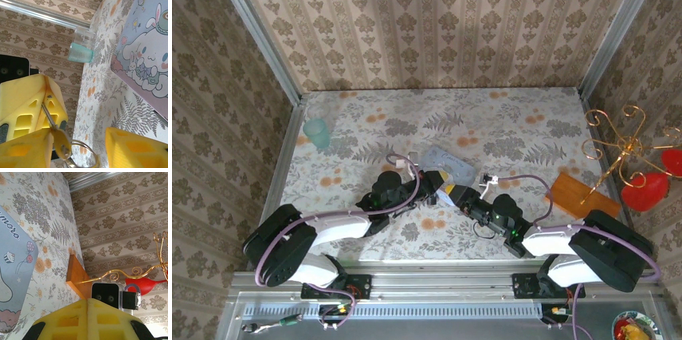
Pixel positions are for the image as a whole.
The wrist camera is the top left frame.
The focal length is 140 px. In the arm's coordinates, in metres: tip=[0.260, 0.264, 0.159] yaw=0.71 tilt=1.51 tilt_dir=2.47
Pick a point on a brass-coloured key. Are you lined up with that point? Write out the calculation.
Brass-coloured key: at (63, 146)
Where the gripper would land, going straight down: (78, 135)
Gap right in the picture: about -0.013 m
Gap up in the picture: about -0.002 m
Picture right, in the arm's axes = (cos(yaw), sin(yaw)) = (cos(0.71), sin(0.71)) = (0.758, 0.652)
Picture up, in the arm's axes = (-sin(yaw), cos(yaw)) = (-0.652, 0.758)
Move = gap right * picture right + gap up * picture up = -0.013 * (0.758, 0.652) + (-0.002) * (-0.652, 0.758) = (-0.009, -0.010) m
Target = tip + move = (0.260, 0.264) + (-0.009, -0.010) = (0.251, 0.254) m
Distance to move = sqrt((-0.009)^2 + (-0.010)^2) = 0.013 m
Lined up (within 0.02 m)? 0.013 < 0.02, so yes
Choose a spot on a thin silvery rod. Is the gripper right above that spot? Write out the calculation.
Thin silvery rod: at (48, 116)
Where the gripper would land, going straight down: (78, 135)
Gap right in the picture: about 0.002 m
Gap up in the picture: about 0.010 m
Picture right, in the arm's axes = (cos(yaw), sin(yaw)) = (cos(0.71), sin(0.71)) = (0.758, 0.652)
Picture up, in the arm's axes = (-sin(yaw), cos(yaw)) = (-0.652, 0.758)
Move = gap right * picture right + gap up * picture up = 0.002 * (0.758, 0.652) + 0.010 * (-0.652, 0.758) = (-0.005, 0.009) m
Target = tip + move = (0.260, 0.264) + (-0.005, 0.009) = (0.255, 0.273) m
Distance to move = sqrt((-0.005)^2 + 0.009^2) = 0.010 m
Lined up (within 0.02 m)? 0.010 < 0.02, so yes
